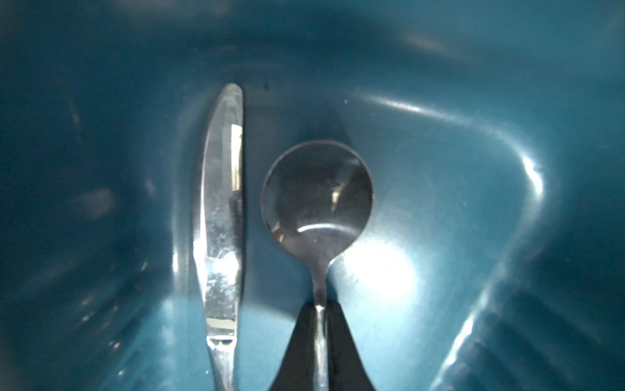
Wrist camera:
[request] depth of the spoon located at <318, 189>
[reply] ~7.1 cm
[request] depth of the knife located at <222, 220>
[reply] ~7.4 cm
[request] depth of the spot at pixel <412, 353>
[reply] ~10.7 cm
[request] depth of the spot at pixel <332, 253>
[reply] ~7.8 cm
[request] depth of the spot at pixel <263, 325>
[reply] ~9.7 cm
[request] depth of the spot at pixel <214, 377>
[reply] ~10.4 cm
